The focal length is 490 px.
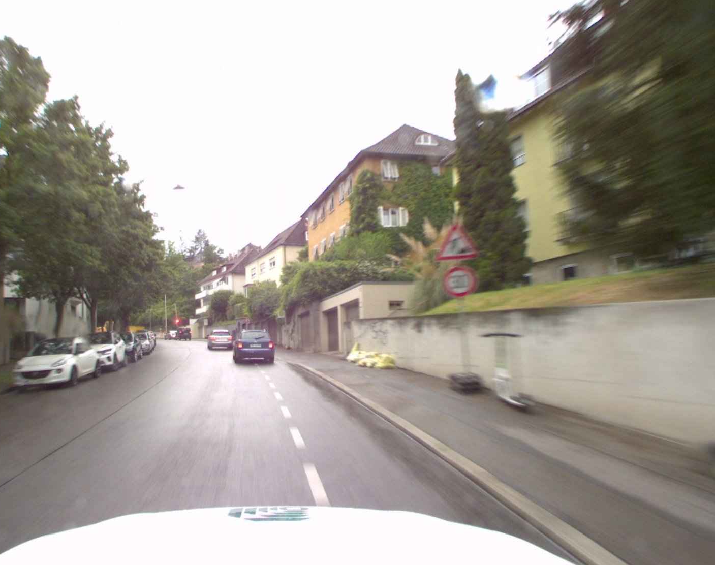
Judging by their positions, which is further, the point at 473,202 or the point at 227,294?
the point at 227,294

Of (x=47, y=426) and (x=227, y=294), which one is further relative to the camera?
(x=227, y=294)

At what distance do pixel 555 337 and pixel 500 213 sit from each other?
12.8 metres

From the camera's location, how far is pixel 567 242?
7542mm

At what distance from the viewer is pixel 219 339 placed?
111 ft

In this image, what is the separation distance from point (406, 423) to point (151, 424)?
3829 millimetres

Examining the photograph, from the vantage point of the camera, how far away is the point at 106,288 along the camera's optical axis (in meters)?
28.2

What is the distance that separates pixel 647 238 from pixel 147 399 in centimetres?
877

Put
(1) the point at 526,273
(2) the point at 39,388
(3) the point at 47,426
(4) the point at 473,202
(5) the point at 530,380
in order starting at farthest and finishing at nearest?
(1) the point at 526,273 → (4) the point at 473,202 → (2) the point at 39,388 → (5) the point at 530,380 → (3) the point at 47,426

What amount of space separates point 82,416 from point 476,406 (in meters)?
6.60

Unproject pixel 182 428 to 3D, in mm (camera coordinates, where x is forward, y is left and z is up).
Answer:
(6818, 2607, -2134)

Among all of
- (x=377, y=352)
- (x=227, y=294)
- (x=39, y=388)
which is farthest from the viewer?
(x=227, y=294)

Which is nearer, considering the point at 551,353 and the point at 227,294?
the point at 551,353

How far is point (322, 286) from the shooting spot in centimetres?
2789

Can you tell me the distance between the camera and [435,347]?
1244 centimetres

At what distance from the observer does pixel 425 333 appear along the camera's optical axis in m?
13.1

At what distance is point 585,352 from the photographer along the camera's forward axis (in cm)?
733

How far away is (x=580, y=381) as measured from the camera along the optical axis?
744 centimetres

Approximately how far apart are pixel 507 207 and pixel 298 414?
47.9 feet

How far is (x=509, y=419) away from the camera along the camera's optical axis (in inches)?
279

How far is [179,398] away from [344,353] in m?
11.7

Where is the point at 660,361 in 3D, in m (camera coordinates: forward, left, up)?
(6.15, -3.23, -0.89)

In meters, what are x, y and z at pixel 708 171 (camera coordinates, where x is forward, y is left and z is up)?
(5.64, -3.28, 1.02)
